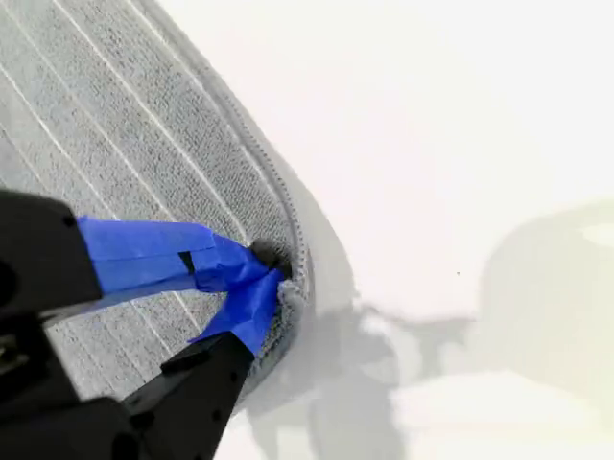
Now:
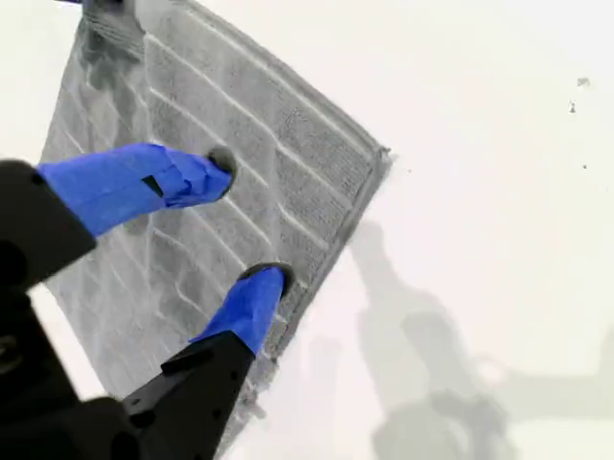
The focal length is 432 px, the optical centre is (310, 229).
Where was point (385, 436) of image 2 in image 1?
out of view
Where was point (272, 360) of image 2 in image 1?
hidden
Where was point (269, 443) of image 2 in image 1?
out of view
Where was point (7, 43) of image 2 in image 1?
out of view
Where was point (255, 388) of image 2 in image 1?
hidden
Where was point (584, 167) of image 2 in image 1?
out of view
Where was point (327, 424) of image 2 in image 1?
out of view
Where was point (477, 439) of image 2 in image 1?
out of view
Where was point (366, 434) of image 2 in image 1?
out of view
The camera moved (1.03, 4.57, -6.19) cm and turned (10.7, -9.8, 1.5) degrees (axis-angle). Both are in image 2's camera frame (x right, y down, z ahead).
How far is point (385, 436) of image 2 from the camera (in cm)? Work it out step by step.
Match in image 1: out of view, so can't triangulate
Depth ≈ 21.1 cm
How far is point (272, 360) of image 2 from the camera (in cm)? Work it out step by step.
Match in image 1: hidden, so can't triangulate
Depth ≈ 25.3 cm
